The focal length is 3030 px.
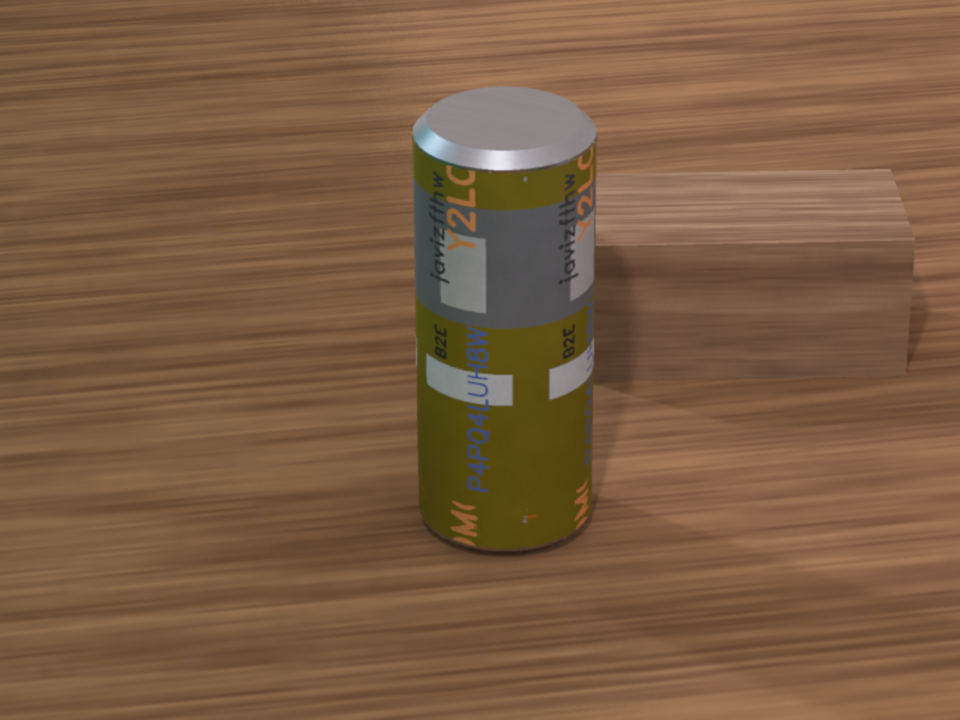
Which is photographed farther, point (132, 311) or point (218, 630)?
point (132, 311)

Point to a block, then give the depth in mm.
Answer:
(751,275), 989 mm

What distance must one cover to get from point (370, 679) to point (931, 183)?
382mm

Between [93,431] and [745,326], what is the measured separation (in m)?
0.22

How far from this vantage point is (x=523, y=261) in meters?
0.86

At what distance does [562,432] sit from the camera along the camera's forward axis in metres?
0.90

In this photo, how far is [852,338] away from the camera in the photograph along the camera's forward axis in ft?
3.29

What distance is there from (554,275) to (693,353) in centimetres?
14.6

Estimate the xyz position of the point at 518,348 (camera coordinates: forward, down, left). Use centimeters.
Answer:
(87.4, -0.3, -1.1)

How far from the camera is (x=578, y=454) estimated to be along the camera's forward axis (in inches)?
35.60

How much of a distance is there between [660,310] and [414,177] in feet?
0.49

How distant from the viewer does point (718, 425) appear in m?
0.98

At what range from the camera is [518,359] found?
0.88 meters

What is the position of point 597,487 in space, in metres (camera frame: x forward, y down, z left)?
(0.947, 0.040, -0.037)

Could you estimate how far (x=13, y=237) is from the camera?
3.623 ft

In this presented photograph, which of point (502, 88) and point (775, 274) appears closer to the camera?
point (502, 88)

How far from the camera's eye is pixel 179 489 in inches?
37.31

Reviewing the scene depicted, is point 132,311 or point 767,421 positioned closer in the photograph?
point 767,421
